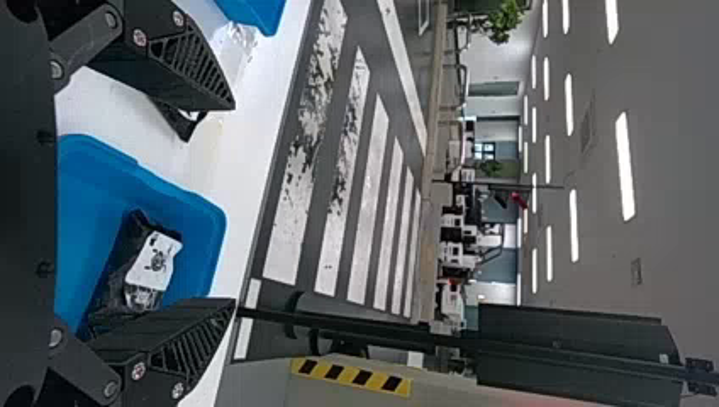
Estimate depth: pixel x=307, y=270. 2.635 metres.
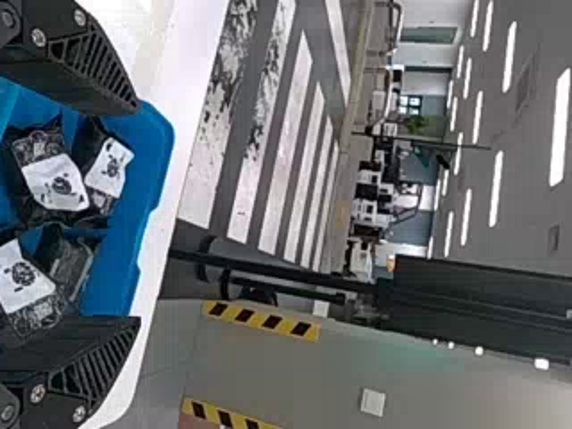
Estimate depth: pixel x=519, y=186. 5.348 metres.
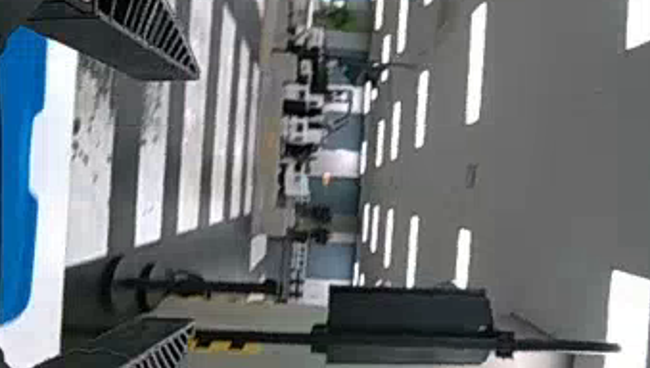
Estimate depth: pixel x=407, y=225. 7.068 metres.
